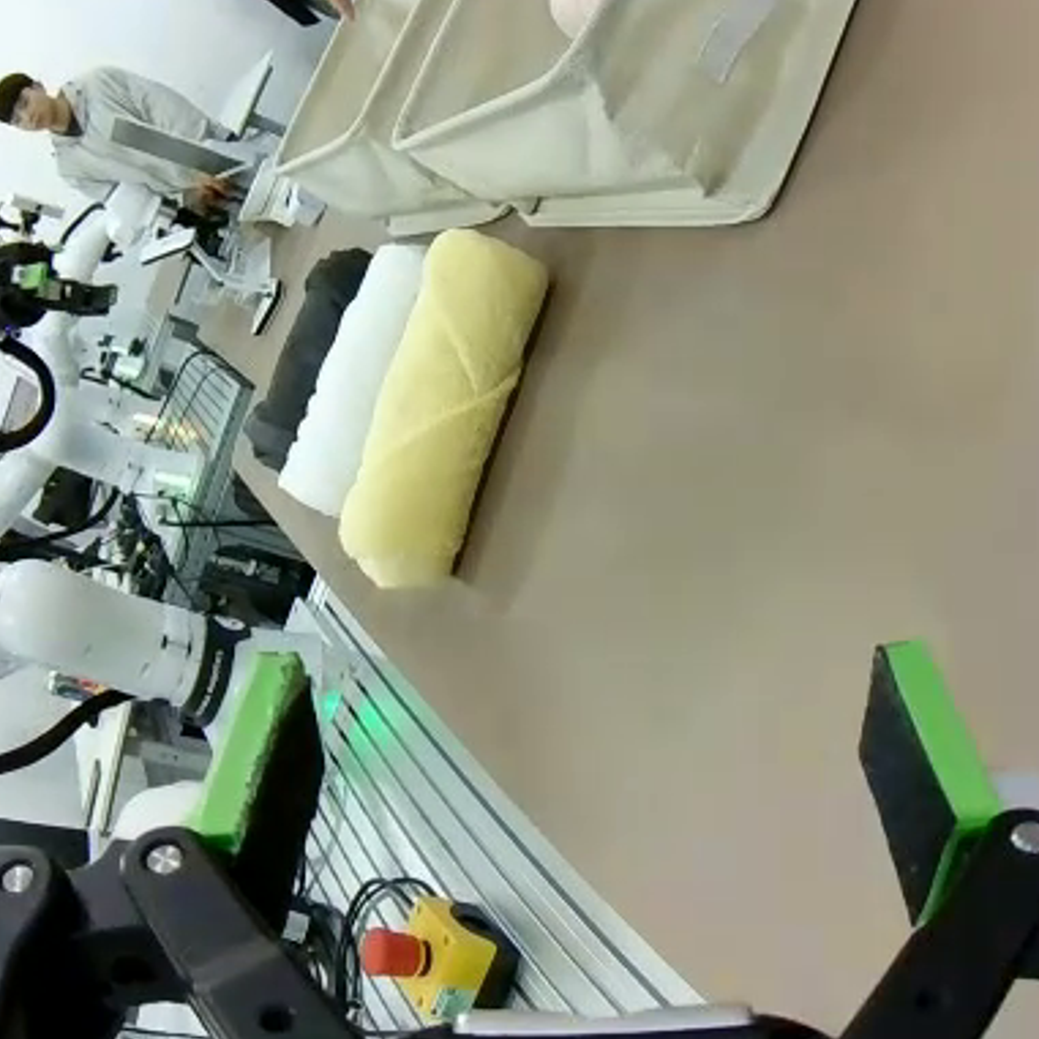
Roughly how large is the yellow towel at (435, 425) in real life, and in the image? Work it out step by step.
Actual size: about 22.3 cm
Opposite edges: (381, 586), (498, 240)
Size in the image = sqrt((498 - 381)^2 + (586 - 240)^2) = 365 px
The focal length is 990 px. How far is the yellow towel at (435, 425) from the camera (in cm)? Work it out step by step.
Distance = focal length * actual size / size in the image = 990 * 22.3 / 365 = 60.5 cm
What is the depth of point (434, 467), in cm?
58.7
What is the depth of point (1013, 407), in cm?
33.1
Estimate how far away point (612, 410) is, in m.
0.534
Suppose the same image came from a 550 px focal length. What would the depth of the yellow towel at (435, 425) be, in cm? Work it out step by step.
Distance = focal length * actual size / size in the image = 550 * 22.3 / 365 = 33.6 cm
